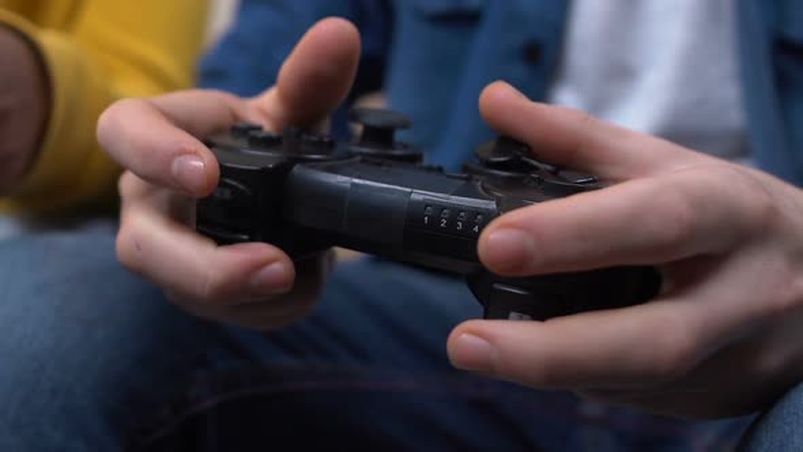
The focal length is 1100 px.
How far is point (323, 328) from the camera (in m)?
0.476
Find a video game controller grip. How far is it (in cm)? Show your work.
Location: (400, 208)
Opposite edges: (221, 168), (658, 274)
Size in pixels = sqrt((658 - 221)^2 + (274 - 168)^2) = 450 px
Physical size ≈ 13.5 cm
Depth = focal length * physical size / size in pixels = 1100 * 13.5 / 450 = 33.0 cm
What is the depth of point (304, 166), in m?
0.339
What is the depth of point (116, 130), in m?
0.354
